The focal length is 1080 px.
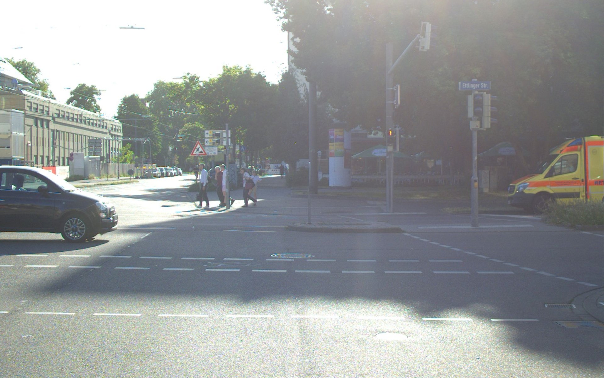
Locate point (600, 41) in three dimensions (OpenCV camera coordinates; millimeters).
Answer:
(11780, -5598, 42255)

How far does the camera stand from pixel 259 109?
249 feet

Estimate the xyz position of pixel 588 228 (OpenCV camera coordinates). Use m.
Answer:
(6.49, 0.97, 24.23)

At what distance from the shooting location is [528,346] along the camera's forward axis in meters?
9.92

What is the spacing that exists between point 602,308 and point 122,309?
5.47 m

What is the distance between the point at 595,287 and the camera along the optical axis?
48.2ft

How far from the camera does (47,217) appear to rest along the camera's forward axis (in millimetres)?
21322

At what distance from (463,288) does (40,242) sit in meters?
9.76

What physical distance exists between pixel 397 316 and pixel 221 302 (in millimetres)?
2189

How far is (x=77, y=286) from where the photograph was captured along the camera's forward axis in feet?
46.0

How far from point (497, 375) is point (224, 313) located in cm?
408

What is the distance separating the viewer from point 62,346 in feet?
30.8

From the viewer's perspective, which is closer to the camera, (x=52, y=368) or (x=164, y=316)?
(x=52, y=368)

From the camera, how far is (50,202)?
69.7 ft

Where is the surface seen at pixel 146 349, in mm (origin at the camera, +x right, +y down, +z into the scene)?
(-1328, 1416, 9345)

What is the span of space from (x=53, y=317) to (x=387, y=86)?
38523mm

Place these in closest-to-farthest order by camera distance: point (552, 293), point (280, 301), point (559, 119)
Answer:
point (280, 301), point (552, 293), point (559, 119)

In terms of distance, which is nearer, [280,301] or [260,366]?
[260,366]

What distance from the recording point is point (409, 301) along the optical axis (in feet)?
42.8

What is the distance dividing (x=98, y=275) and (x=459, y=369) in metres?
7.85

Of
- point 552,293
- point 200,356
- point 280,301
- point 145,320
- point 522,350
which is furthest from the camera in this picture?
point 552,293

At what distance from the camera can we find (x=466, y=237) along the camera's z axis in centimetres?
2273

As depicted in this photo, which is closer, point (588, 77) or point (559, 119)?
point (588, 77)
